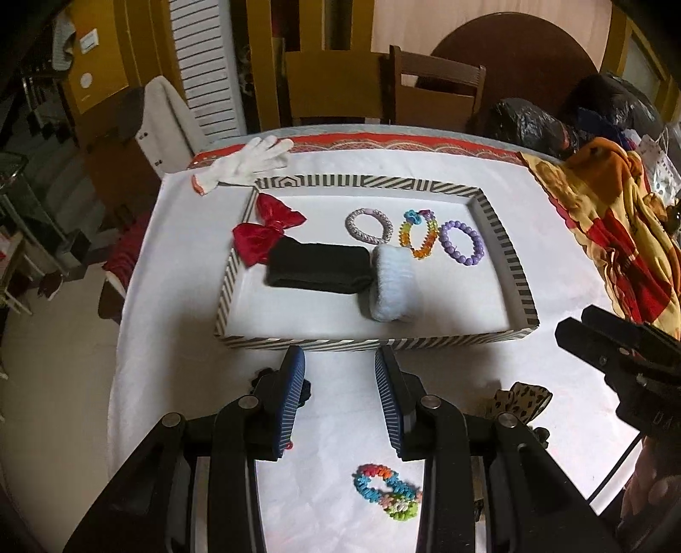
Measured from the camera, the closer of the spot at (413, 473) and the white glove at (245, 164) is the spot at (413, 473).
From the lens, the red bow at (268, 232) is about 29 centimetres away.
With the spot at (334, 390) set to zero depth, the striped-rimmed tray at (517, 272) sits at 4 centimetres.
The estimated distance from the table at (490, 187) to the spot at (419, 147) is 16 centimetres.
